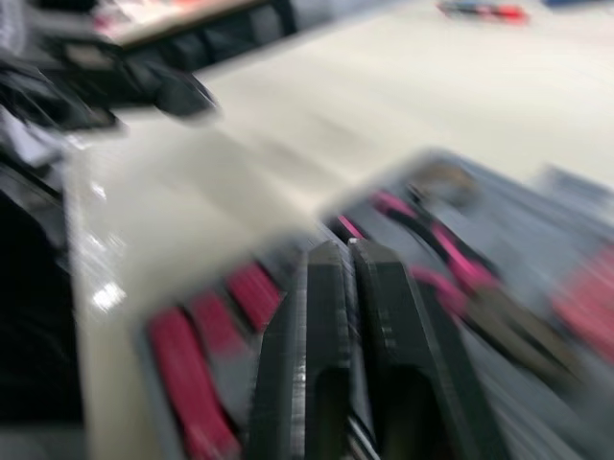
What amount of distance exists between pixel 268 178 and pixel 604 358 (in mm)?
264

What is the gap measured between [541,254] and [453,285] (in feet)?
0.17

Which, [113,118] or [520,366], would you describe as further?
[113,118]

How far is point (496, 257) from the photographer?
199 millimetres

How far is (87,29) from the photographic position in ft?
0.74

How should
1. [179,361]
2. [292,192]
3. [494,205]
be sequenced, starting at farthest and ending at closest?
[292,192] → [494,205] → [179,361]

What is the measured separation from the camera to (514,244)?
203 mm

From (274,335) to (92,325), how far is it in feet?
0.80

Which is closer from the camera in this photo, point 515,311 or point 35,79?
point 515,311

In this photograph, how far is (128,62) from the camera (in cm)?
23.0

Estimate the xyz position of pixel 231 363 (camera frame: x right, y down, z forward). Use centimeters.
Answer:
(-3.7, 6.8, 18.6)

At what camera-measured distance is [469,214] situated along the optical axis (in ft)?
0.74

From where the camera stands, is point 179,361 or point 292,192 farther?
point 292,192

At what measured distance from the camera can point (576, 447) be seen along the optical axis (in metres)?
0.13

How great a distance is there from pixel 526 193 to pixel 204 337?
20.9 centimetres

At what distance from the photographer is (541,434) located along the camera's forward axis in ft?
0.43

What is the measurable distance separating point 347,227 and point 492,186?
98 mm

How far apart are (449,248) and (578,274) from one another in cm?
6.2

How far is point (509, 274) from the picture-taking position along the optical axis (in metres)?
0.19

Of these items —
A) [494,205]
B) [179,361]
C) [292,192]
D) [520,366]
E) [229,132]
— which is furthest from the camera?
[229,132]

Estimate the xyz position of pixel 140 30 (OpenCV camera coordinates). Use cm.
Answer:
(-39.9, -48.1, 89.0)

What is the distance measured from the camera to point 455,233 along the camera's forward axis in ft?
0.71

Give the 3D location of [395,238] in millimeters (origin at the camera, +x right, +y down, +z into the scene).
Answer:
(54, 5, 225)
